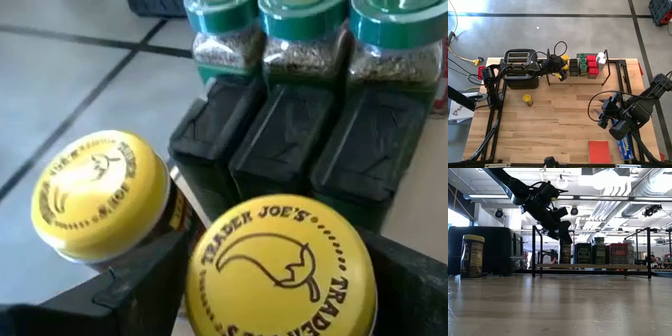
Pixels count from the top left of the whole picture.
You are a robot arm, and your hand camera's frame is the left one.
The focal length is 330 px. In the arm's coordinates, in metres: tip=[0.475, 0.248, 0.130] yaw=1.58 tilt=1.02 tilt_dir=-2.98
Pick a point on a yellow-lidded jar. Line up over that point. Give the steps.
Yellow-lidded jar: pixel (282, 280)
Spot straight below the gripper: (268, 241)
Offset right in the image ≈ 0.007 m
Offset up in the image ≈ -0.023 m
Image right, in the arm's axes = (cos(yaw), sin(yaw)) = (cos(1.58), sin(1.58)) = (-0.009, 1.000)
Image up, in the arm's axes = (-sin(yaw), cos(yaw)) = (-1.000, -0.009)
Move = offset right · image right + offset up · image up = 0.007 · (-0.009, 1.000) + (-0.023) · (-1.000, -0.009) = (0.023, 0.007) m
New position = tip + move = (0.475, 0.248) + (0.023, 0.007) = (0.498, 0.255) m
Length of the move = √(0.023² + 0.007²) = 0.024 m
Lined up before moving (within 0.02 m)? 0.024 ≥ 0.02, so no
